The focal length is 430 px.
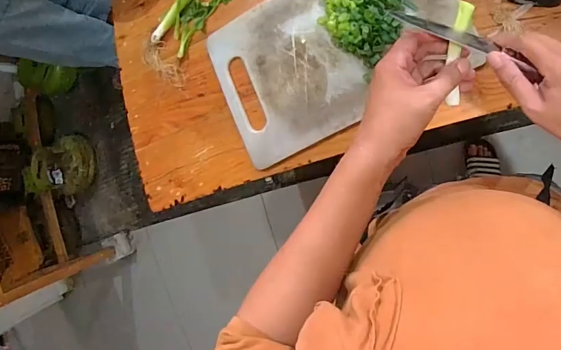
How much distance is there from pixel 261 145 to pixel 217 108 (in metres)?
0.107

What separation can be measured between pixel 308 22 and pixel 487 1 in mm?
273

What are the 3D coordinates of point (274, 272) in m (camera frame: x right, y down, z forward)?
(-0.007, 0.090, 0.389)

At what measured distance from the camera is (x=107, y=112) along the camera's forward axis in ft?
6.034

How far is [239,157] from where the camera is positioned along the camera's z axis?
0.704 metres

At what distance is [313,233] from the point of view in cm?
37.2

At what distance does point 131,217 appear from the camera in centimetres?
188.8

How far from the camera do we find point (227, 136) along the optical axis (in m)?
0.710

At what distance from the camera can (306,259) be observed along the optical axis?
0.373 metres

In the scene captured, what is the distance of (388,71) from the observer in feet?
1.207

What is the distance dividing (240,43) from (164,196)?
1.020ft

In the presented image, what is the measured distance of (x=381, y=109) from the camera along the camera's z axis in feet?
1.190

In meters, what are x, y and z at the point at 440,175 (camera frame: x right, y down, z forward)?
(0.467, 0.000, 1.181)

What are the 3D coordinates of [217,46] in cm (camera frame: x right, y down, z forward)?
(-11.7, -21.5, 69.6)

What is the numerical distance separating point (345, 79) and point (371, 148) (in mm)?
286

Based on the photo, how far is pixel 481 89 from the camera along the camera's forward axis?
0.549m
